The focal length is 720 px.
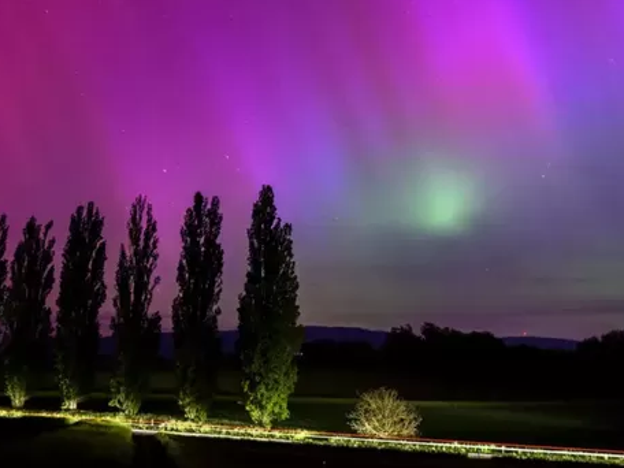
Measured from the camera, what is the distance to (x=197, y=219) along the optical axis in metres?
38.7

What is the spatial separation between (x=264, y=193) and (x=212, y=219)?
12.4ft

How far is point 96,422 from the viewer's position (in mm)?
29515

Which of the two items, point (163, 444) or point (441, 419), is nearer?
point (163, 444)

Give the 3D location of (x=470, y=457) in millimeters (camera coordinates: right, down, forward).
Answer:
(5744, 8142, 26428)

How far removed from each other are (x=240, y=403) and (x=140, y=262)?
9.48 meters

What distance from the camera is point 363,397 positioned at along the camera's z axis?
32369 millimetres

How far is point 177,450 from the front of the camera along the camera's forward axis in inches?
1009

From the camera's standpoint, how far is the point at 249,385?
33.4 m

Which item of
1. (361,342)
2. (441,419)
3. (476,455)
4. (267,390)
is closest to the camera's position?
(476,455)

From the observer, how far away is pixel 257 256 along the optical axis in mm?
35746

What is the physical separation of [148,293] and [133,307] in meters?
1.13

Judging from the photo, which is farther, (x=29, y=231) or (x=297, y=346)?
(x=29, y=231)

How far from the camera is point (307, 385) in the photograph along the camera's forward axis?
56734 mm

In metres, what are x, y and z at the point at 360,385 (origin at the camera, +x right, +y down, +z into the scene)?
(3.86, 12.04, 57.56)

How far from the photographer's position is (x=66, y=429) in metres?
25.2

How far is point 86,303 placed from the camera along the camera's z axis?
3984 cm

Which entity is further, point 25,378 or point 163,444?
point 25,378

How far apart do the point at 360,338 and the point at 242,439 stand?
48179 millimetres

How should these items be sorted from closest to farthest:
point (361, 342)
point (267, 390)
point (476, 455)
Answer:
point (476, 455), point (267, 390), point (361, 342)

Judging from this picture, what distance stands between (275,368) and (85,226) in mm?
16088

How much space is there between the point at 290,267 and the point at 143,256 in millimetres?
9314

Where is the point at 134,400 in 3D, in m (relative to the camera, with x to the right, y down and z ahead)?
(-8.82, 8.27, 35.61)
